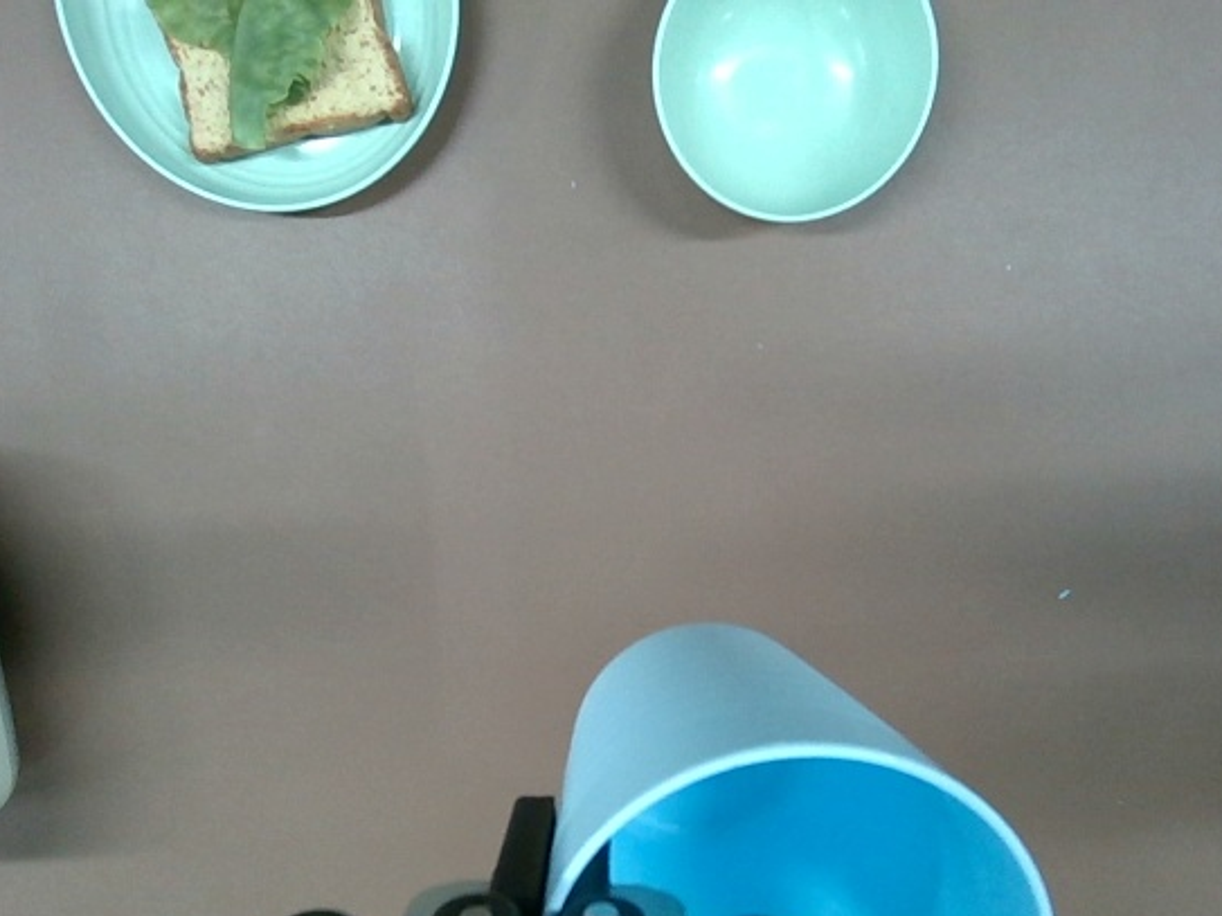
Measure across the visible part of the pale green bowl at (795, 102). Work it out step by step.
Real size ~ 13.3 cm
Edge pixels: (658, 111), (928, 111)
Size in pixels = 928 - 658 = 270 px
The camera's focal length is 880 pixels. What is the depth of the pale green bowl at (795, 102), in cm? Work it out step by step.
Depth = focal length * real size / size in pixels = 880 * 13.3 / 270 = 43.3 cm
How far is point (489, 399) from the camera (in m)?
0.51
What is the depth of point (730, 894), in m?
0.20
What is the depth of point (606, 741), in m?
0.15
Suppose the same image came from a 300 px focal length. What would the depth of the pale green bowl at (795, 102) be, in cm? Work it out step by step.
Depth = focal length * real size / size in pixels = 300 * 13.3 / 270 = 14.8 cm
